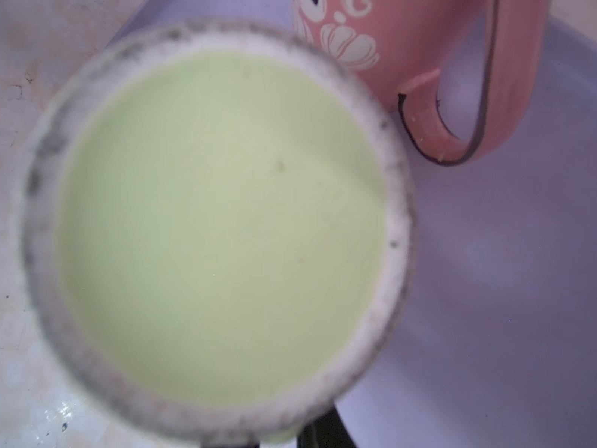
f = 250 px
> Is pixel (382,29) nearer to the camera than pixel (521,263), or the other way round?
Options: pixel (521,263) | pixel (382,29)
pixel (382,29)
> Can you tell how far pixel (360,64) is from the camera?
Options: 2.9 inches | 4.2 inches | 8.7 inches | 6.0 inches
4.2 inches
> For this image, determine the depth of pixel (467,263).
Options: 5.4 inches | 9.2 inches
5.4 inches
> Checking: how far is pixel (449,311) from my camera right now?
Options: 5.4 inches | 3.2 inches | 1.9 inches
5.4 inches
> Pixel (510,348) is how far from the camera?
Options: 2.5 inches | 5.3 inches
5.3 inches
